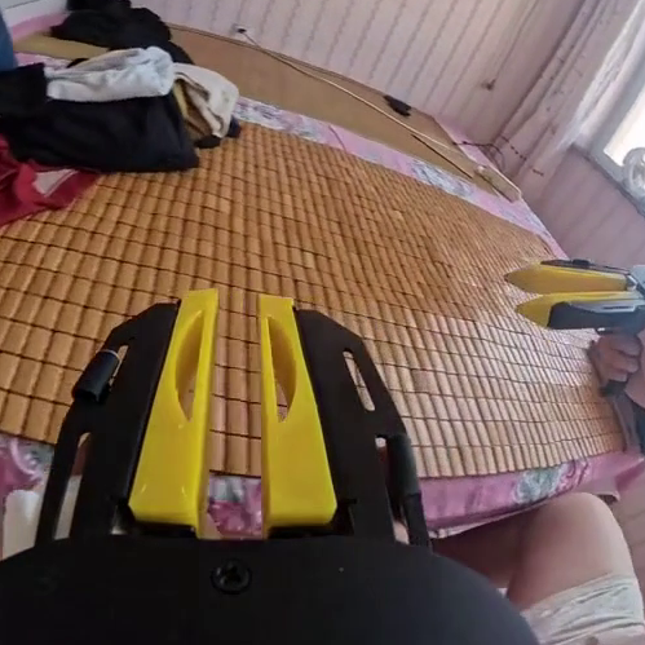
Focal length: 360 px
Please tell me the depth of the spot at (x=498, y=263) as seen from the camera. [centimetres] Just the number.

88.1

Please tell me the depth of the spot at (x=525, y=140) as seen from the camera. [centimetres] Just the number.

172.4

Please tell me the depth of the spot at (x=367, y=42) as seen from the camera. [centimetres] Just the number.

139.0

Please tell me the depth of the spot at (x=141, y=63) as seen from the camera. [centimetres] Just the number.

45.1

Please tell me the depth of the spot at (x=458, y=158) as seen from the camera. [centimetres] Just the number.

136.6

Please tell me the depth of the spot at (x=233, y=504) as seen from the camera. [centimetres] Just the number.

29.7

